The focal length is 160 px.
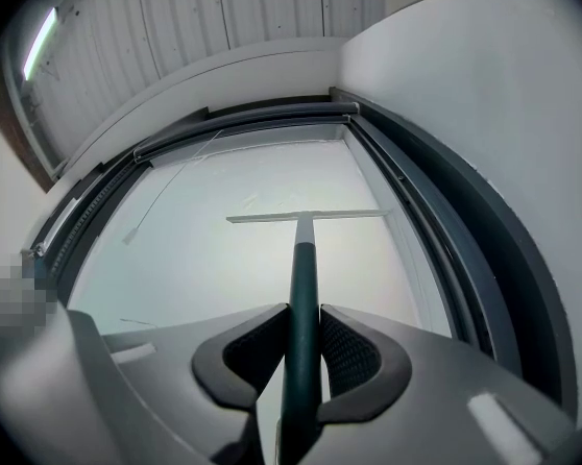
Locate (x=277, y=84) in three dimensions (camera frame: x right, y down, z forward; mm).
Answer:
(-109, -947, 804)

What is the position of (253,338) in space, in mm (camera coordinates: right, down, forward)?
(-20, 53, 72)

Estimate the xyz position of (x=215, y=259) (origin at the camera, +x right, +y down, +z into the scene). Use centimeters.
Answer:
(-11.3, 3.9, 22.6)

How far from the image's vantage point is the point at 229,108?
91.5cm

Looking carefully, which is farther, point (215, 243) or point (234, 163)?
point (234, 163)

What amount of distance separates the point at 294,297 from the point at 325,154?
0.380m

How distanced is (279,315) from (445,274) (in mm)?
154

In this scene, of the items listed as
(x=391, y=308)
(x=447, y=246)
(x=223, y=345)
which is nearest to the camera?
(x=223, y=345)

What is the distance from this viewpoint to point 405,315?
0.465ft

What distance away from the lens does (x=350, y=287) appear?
175mm

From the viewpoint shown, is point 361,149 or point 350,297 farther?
point 361,149

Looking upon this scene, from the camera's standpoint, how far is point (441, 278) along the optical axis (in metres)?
0.109

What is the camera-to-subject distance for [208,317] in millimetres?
174

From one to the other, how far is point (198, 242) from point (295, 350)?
23.4 cm

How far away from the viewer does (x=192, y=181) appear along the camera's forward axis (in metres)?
0.391

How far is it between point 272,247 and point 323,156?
11.14 inches

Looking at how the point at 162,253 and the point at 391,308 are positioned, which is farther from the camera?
the point at 162,253

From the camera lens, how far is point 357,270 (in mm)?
186

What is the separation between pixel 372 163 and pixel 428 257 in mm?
201

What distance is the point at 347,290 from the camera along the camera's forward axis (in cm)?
17.3

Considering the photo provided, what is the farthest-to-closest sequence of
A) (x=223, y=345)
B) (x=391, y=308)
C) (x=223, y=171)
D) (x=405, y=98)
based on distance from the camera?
(x=223, y=171) → (x=405, y=98) → (x=391, y=308) → (x=223, y=345)

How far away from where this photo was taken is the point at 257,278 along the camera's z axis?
19.9cm

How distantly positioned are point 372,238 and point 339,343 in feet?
0.566
